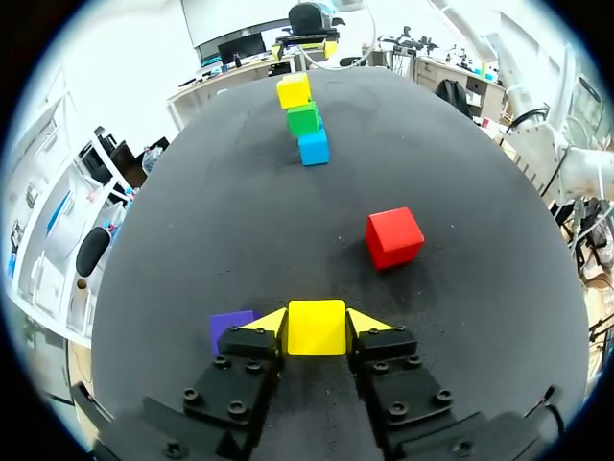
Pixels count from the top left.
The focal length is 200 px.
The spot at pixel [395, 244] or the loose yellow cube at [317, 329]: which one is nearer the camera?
loose yellow cube at [317, 329]
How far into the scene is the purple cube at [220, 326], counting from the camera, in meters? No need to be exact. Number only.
0.10
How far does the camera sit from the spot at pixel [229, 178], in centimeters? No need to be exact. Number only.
23
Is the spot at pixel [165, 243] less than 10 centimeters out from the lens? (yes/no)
No.
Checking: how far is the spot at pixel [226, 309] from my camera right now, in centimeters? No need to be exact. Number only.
14
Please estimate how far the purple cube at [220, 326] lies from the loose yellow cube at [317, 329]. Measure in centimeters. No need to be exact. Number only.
6
